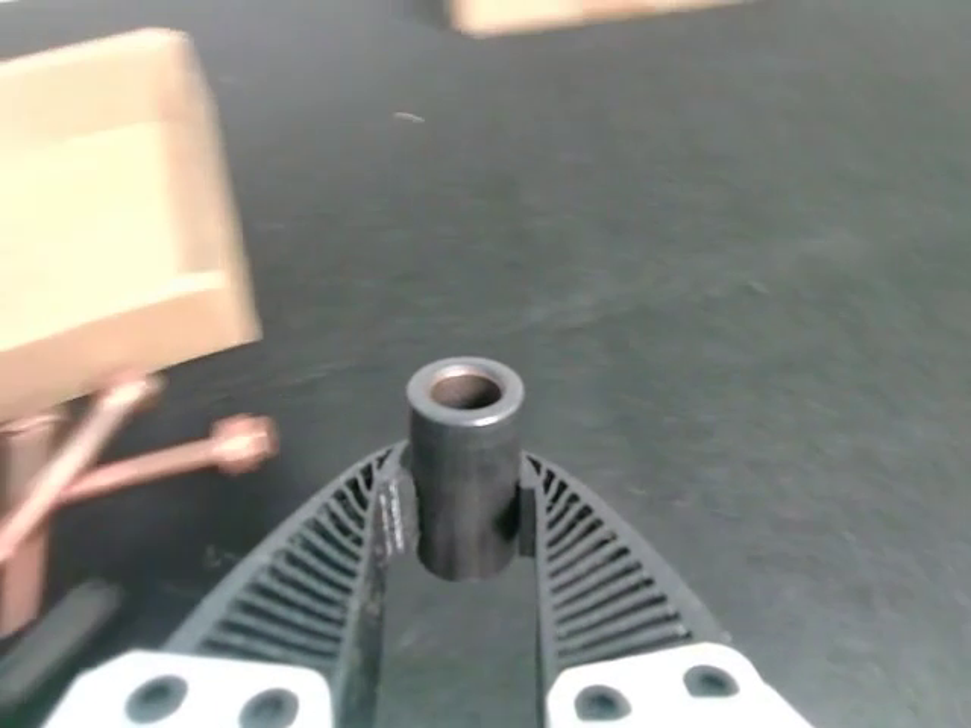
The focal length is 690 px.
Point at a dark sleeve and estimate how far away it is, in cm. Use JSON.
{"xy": [463, 431], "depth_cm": 11.4}
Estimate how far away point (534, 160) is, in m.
0.335
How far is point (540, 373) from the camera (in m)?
0.272
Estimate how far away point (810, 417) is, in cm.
25.6
